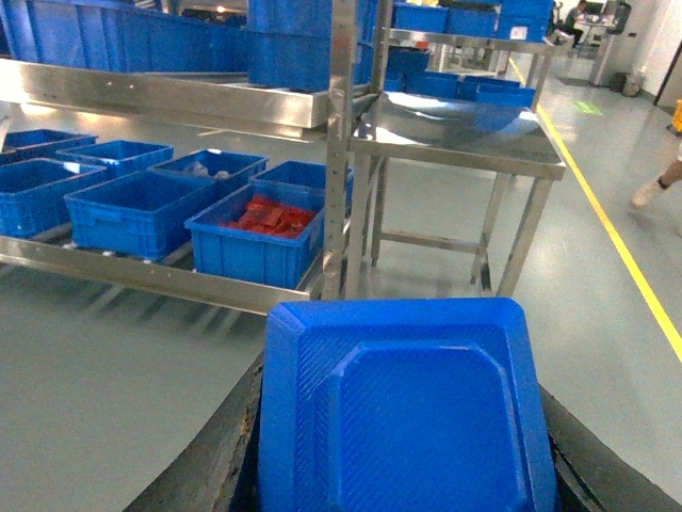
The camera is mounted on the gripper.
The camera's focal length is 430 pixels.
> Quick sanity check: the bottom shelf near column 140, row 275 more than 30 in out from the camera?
yes
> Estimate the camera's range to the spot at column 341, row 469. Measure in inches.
Depth: 2.5 in.
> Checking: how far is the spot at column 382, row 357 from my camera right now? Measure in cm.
The depth is 6.7 cm.
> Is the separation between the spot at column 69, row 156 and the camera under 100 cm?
no
